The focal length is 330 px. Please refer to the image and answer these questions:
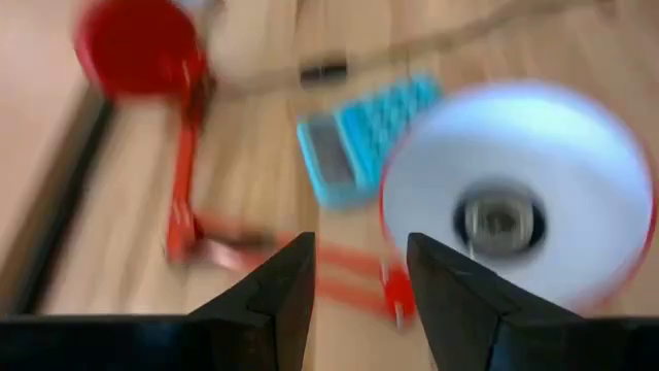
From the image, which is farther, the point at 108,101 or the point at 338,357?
the point at 108,101

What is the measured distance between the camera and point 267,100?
0.44 meters

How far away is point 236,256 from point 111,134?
12.49 inches

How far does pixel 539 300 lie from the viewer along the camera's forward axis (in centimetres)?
6.3

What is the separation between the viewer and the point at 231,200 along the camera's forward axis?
379 mm

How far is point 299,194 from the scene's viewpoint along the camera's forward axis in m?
0.36

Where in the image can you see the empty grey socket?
(498, 218)

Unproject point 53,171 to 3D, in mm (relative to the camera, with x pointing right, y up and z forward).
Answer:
(-413, 26, 487)

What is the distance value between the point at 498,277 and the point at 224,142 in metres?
0.40

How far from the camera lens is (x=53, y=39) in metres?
0.69

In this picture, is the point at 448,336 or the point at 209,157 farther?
the point at 209,157

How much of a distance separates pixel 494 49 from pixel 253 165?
0.31m

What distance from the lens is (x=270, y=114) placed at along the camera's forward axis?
42.3 centimetres

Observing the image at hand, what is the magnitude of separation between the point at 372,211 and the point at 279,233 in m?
0.10

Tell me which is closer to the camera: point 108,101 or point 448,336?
point 448,336

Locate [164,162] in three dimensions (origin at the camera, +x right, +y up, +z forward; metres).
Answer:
(-0.222, 0.035, 0.438)

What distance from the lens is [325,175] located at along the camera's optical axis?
1.092 ft

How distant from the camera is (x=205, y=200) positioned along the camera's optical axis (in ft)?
1.28
